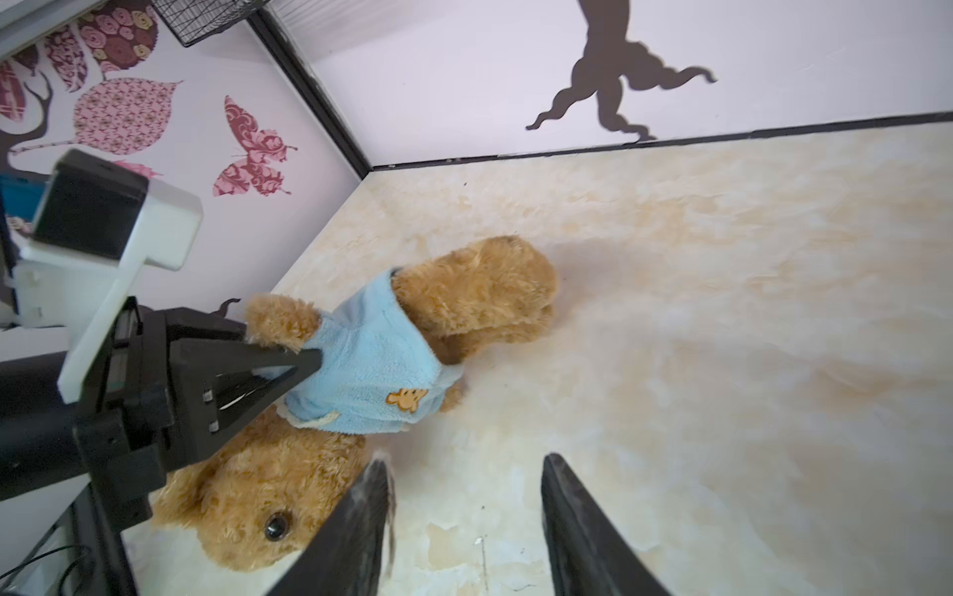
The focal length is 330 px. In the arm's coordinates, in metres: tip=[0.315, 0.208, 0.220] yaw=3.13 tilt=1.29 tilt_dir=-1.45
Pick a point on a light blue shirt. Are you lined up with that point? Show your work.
Light blue shirt: pixel (371, 361)
Where the gripper would land, going straight down: (585, 570)
Error right in the image ≈ -0.095 m
Error up in the image ≈ 0.096 m
Image right, in the arm's axes = (cos(yaw), sin(yaw)) = (cos(3.13), sin(3.13)) = (-1.000, 0.012)
Image up, in the arm's axes = (-sin(yaw), cos(yaw)) = (-0.012, -1.000)
Move = error right × image right + error up × image up = -0.095 × (-1.000, 0.012) + 0.096 × (-0.012, -1.000) = (0.094, -0.097) m
New position = tip + move = (0.315, 0.208) + (0.094, -0.097) = (0.409, 0.111) m
Distance to move = √(0.094² + (-0.097)²) = 0.135 m
Lined up (within 0.02 m)? 0.135 ≥ 0.02, so no
